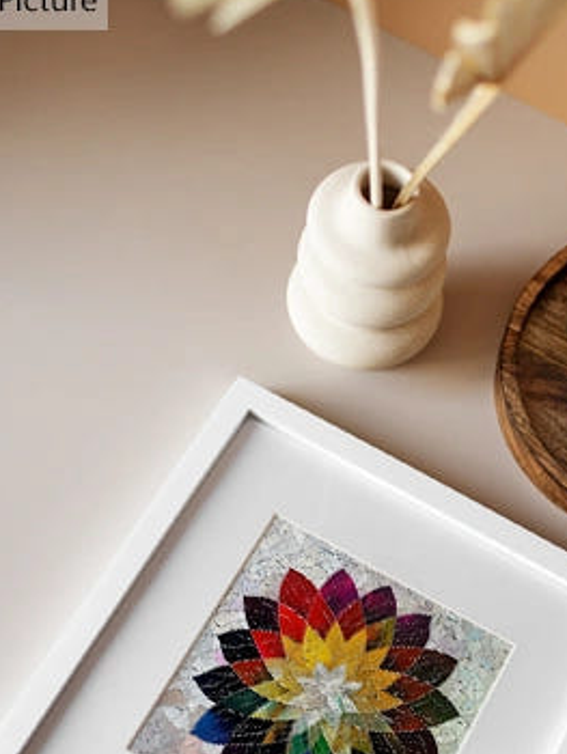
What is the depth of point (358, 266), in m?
0.73
